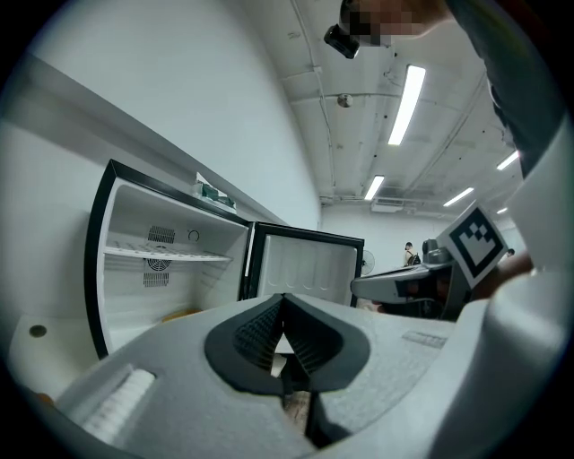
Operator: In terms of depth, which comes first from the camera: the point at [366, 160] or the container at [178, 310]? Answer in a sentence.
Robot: Looking at the point at [366, 160] and the container at [178, 310], what sits nearer the lens is the container at [178, 310].
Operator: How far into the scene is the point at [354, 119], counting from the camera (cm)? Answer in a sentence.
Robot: The camera sees the point at [354, 119] at a depth of 178.8 centimeters.
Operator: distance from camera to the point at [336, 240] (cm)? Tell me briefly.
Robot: The depth of the point at [336, 240] is 47.4 centimeters.
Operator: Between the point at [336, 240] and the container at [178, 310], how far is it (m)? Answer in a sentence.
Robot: A string stretched from the container at [178, 310] to the point at [336, 240] would measure 0.660 meters.
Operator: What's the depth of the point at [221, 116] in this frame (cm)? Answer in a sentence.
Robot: The z-distance from the camera to the point at [221, 116] is 54.6 centimeters.
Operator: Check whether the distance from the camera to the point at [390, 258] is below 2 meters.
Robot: No
